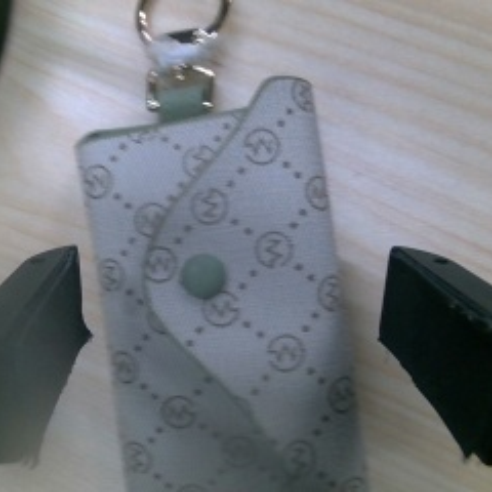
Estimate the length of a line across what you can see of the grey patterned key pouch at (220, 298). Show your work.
Real span ≈ 5.9 cm
Endpoints: (105, 315), (339, 281)
Span in the image = √((339 - 105)² + (315 - 281)²) = 236 px
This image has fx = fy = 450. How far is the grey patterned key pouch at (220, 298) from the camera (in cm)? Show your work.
Distance = focal length × real span / span in the image = 450 × 5.9 / 236 = 11.2 cm
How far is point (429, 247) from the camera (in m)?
0.12
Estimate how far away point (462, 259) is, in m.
0.12
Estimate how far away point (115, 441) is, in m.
0.14
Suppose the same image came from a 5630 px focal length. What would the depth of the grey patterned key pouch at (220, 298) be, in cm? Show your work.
Distance = focal length × real span / span in the image = 5630 × 5.9 / 236 = 140.8 cm
